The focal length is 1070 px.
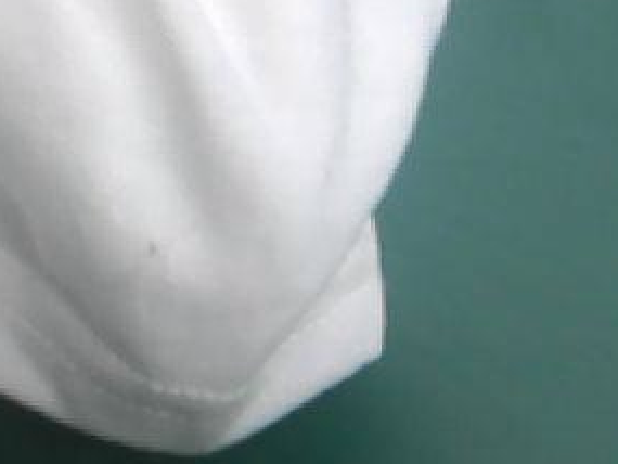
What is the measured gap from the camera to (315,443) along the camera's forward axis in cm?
17.2

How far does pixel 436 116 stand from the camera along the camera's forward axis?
17.8cm

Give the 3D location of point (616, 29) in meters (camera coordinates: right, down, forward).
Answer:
(0.051, -0.033, 0.184)

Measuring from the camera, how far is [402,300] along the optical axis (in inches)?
6.92

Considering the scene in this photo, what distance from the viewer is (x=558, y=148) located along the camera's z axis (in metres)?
0.182

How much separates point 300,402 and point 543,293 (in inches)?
1.83

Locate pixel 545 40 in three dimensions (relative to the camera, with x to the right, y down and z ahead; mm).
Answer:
(39, -31, 182)

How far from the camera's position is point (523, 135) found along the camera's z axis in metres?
0.181

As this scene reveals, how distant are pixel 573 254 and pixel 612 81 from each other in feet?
0.097

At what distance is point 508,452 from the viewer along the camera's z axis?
0.178 metres

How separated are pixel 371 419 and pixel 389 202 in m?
0.035

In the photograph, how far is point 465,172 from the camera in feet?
0.586

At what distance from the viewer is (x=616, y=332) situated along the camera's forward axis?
0.598ft

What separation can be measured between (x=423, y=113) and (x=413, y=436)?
0.173 feet
